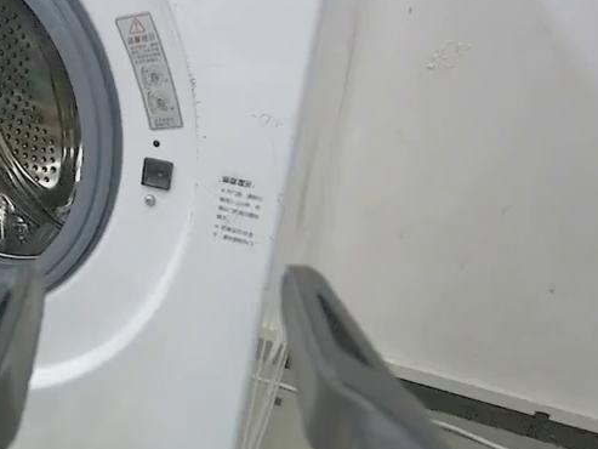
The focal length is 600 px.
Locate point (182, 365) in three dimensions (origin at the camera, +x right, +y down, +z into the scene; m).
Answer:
(-0.089, 0.110, 0.455)

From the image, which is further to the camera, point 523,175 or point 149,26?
point 523,175

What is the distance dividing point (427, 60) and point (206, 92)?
55.1 cm

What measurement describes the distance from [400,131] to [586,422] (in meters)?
0.521

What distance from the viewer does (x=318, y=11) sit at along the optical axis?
0.364 meters

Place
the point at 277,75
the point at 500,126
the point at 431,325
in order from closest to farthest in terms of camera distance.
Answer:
the point at 277,75, the point at 500,126, the point at 431,325

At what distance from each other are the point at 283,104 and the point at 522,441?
0.824 metres

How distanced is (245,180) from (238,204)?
1.8 centimetres

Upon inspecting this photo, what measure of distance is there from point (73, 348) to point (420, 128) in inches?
23.44

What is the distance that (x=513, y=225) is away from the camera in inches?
36.47

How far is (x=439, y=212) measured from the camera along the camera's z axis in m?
0.934

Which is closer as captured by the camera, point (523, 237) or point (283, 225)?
point (283, 225)

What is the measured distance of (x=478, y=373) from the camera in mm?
1003

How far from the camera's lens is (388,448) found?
75mm

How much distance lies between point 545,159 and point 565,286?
0.187m

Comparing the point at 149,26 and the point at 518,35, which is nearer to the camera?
the point at 149,26

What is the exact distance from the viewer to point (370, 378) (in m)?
0.084

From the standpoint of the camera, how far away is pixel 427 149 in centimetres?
90.9

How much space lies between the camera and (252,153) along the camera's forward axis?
39.5cm

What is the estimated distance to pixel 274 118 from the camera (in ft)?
1.266

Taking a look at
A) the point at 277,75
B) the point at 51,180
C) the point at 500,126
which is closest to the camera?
the point at 277,75

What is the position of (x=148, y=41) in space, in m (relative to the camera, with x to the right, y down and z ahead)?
(-0.102, -0.126, 0.400)

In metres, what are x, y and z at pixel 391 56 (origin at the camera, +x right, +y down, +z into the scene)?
(0.119, -0.229, 0.876)
